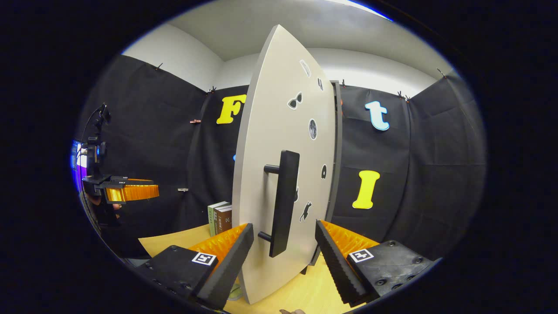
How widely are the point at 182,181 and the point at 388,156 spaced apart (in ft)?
5.297

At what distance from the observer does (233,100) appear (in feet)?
3.375

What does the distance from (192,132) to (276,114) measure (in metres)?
1.194

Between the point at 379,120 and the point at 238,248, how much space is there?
1103mm

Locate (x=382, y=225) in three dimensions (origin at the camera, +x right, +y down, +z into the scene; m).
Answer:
(0.770, 0.553, 0.717)

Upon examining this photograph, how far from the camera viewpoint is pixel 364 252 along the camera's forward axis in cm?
6.1

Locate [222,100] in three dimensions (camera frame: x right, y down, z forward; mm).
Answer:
(-507, -609, 1060)

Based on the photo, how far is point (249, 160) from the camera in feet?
0.492

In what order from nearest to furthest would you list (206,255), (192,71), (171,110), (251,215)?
(206,255), (251,215), (171,110), (192,71)

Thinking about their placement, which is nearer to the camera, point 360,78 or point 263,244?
point 263,244

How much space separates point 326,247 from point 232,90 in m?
1.330

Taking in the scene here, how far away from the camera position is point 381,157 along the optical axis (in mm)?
763

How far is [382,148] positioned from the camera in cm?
76.5

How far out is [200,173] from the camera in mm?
1034

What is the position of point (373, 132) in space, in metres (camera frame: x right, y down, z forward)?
(0.657, -0.217, 0.788)

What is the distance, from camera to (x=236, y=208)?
14.0 cm

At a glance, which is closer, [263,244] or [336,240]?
[336,240]

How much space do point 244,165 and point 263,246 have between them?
144mm

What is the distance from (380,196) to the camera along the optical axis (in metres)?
0.747

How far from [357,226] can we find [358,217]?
0.298 ft

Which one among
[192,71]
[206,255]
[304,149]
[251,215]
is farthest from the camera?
[192,71]

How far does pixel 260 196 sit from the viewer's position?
16.8cm

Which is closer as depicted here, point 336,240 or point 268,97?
point 336,240
